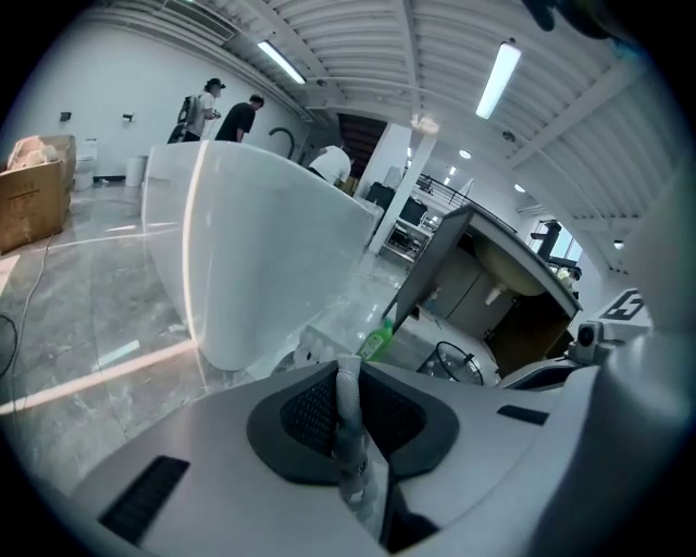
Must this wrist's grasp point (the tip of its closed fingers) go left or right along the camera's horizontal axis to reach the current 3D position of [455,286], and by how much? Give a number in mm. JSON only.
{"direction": "right", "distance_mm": 678}

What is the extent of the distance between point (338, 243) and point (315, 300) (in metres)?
0.282

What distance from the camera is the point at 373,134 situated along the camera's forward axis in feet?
10.558

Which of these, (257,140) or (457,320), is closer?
(457,320)

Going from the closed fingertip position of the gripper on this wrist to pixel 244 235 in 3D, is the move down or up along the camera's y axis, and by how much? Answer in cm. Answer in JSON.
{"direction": "up", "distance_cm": 13.0}

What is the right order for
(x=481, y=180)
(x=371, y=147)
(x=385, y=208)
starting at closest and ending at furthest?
(x=385, y=208), (x=371, y=147), (x=481, y=180)

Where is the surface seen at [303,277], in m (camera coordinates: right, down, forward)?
(-0.131, -0.006, 0.493)

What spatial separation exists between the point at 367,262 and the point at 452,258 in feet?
4.734

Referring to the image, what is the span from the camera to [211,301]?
0.990 feet

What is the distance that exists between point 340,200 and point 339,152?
219.4 cm

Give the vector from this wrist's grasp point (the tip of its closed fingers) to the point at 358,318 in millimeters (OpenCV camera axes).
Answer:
(63, 181, 879)

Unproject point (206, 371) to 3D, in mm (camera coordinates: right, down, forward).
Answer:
(-423, 276, 366)

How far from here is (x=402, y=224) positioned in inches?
107.27

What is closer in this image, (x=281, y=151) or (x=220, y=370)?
(x=220, y=370)

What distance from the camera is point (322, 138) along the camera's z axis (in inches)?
160.22

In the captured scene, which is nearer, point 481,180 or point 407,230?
point 407,230

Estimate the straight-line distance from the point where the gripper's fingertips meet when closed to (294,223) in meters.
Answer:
0.296

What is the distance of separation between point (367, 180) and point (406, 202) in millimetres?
941

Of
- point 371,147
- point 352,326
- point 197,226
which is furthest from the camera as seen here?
point 371,147

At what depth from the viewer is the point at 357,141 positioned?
3594mm

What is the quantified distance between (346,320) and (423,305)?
49.9 cm

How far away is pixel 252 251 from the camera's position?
27.6 centimetres

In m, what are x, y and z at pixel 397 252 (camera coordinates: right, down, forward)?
(0.939, -0.502, 2.945)

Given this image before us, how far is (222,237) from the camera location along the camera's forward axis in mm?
246

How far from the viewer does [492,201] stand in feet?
18.910

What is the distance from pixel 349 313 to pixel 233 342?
0.703m

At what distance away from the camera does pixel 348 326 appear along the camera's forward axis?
2.876 feet
